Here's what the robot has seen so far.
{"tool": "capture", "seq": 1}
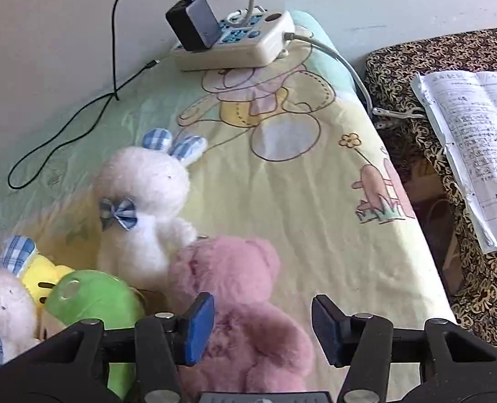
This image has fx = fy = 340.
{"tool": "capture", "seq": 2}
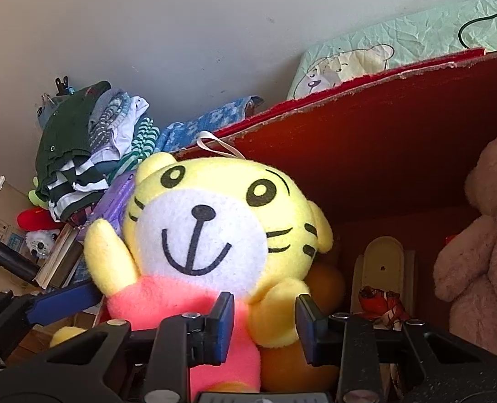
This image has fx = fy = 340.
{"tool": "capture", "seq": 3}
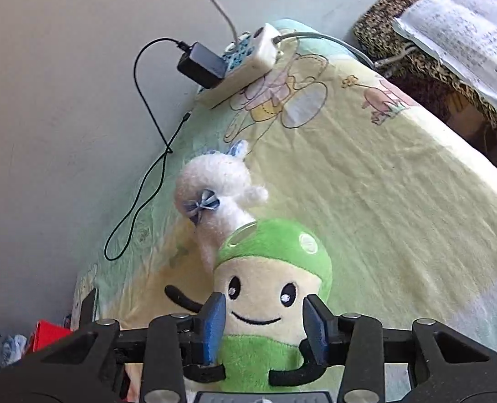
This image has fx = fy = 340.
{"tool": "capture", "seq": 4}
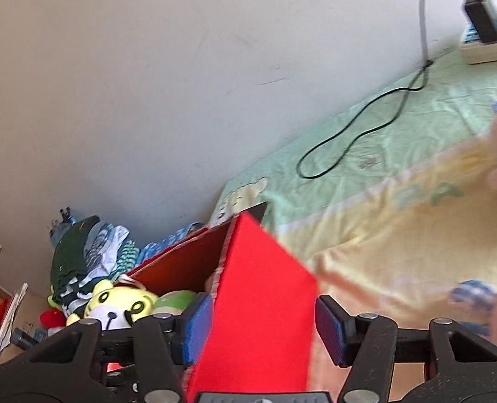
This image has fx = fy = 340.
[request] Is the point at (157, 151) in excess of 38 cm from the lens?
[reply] yes
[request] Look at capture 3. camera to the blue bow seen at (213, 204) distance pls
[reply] approximately 30.8 cm
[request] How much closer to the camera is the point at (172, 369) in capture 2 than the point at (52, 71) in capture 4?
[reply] 62.6 cm
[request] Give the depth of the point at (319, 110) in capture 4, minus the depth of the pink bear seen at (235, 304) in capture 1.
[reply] 46.4 cm
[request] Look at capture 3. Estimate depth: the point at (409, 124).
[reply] approximately 23.5 cm
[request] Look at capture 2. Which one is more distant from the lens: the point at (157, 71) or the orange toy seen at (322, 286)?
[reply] the point at (157, 71)
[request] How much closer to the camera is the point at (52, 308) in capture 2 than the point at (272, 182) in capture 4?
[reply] 44.8 cm
